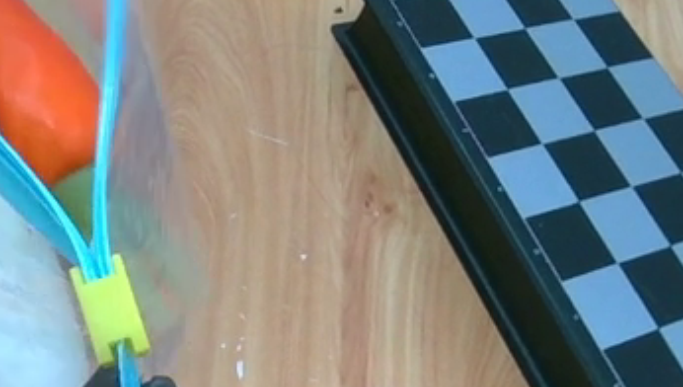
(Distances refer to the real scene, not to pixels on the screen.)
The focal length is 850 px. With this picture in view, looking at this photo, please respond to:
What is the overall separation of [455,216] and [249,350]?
13.7 centimetres

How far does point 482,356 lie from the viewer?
1.404 feet

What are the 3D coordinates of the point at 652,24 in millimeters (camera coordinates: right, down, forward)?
(196, -107, 615)

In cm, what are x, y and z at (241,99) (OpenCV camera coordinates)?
(-5.5, -5.0, 46.0)

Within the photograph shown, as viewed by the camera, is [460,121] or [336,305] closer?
[336,305]

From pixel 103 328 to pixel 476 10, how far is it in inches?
16.39

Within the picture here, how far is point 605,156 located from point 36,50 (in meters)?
0.330

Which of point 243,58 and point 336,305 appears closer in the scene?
point 336,305

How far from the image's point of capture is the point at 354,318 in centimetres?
41.2

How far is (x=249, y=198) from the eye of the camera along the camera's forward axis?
42.8cm

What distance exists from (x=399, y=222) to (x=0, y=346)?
305mm

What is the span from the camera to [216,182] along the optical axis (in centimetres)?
42.7

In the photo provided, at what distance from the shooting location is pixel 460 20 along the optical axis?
49.4 cm

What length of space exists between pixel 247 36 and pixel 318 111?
0.197 ft

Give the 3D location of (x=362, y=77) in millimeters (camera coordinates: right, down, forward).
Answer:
(9, -63, 495)

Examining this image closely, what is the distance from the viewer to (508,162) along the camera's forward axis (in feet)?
1.472

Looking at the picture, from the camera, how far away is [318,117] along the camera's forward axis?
472mm

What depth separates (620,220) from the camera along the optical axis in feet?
1.490

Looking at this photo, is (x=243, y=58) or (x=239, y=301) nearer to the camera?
(x=239, y=301)

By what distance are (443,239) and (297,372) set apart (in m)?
0.116

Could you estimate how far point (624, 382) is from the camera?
1.318ft
